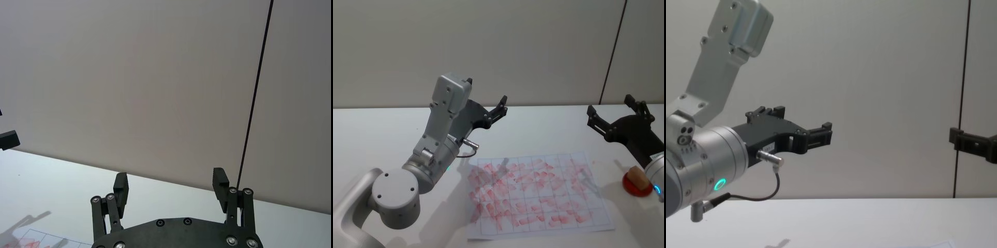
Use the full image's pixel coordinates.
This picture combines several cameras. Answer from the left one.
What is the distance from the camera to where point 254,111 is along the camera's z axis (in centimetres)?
40.7

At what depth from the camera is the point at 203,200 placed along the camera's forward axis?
0.43 m

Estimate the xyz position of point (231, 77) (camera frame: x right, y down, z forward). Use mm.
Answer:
(124, -90, 389)

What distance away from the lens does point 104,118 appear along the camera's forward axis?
49.4 centimetres

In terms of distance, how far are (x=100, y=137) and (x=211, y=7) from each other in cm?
37.4

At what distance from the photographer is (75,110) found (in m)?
0.51

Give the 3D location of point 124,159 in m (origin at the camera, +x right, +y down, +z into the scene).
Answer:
(-0.105, 0.089, 0.511)

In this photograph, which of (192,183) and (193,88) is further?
(192,183)

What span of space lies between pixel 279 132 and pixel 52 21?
0.53 m

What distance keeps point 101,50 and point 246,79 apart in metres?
0.30

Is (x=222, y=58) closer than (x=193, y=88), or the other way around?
(x=222, y=58)

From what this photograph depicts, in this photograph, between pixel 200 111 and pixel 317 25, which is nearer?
pixel 317 25

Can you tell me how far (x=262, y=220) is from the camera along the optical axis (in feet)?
1.28

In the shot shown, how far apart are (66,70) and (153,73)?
0.689 ft

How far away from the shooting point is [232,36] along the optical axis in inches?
13.97

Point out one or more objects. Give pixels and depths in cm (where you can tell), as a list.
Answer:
- paper [50, 240]
- white table [52, 176]: 46.3 cm
- wall [128, 77]: 44.1 cm

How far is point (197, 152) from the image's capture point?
0.46m

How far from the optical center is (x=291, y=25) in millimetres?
330
